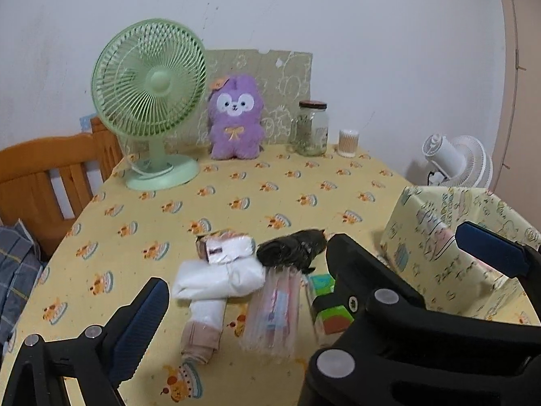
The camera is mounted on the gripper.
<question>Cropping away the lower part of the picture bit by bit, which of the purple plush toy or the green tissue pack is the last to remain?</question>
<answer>the purple plush toy</answer>
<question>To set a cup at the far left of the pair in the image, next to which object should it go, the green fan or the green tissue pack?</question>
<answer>the green fan</answer>
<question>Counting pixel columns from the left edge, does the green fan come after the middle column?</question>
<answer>no</answer>
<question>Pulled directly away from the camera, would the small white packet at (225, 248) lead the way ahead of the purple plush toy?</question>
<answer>no</answer>
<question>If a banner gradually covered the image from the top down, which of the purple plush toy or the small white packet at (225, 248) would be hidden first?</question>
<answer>the purple plush toy</answer>
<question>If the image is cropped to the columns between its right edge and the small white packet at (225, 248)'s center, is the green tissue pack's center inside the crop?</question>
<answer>yes</answer>
